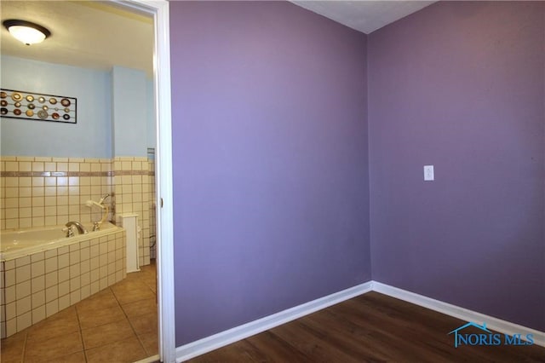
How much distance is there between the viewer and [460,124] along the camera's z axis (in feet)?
7.07

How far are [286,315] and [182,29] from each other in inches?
81.0

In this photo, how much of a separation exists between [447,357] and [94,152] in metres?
4.09

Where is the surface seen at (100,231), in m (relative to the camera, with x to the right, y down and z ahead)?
(-1.82, 0.53, 3.12)

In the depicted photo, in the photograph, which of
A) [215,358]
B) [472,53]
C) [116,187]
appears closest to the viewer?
[215,358]

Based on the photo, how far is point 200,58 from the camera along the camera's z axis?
1.84m

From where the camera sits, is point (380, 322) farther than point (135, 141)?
No

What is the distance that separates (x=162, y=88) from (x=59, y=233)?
2.63 meters

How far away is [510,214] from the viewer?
6.33 ft

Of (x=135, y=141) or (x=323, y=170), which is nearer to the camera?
(x=323, y=170)

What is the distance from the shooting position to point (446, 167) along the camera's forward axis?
2232 mm

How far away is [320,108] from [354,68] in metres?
0.62

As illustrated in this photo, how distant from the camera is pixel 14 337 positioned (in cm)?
210

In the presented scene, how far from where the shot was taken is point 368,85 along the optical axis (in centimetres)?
279

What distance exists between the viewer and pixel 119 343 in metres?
1.97

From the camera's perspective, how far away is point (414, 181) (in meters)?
2.45

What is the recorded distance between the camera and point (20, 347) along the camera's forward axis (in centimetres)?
197

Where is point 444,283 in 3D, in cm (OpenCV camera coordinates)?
(131, 78, 226)

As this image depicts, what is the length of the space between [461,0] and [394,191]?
4.89 feet

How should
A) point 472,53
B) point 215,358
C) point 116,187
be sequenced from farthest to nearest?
point 116,187 > point 472,53 > point 215,358

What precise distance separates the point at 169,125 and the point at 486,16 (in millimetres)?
2219

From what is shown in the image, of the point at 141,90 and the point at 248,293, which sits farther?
the point at 141,90

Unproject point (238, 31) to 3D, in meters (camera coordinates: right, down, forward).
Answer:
(-0.23, -1.01, 1.99)
